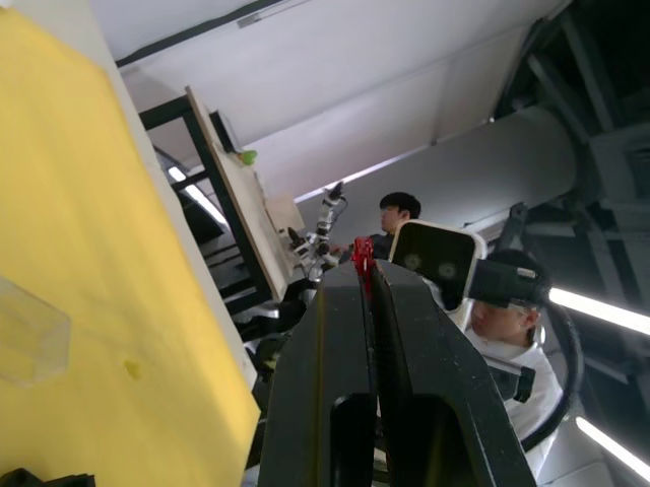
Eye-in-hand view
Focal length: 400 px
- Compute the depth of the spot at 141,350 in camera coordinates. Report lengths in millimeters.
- Around 362 mm
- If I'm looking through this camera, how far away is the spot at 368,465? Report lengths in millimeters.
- Around 64 mm
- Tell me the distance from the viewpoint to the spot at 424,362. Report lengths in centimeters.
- Around 6.2 cm
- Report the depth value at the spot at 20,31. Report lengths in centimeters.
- Around 40.7 cm
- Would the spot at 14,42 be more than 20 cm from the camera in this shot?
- Yes
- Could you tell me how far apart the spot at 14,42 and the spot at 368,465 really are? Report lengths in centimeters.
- Around 50.3 cm
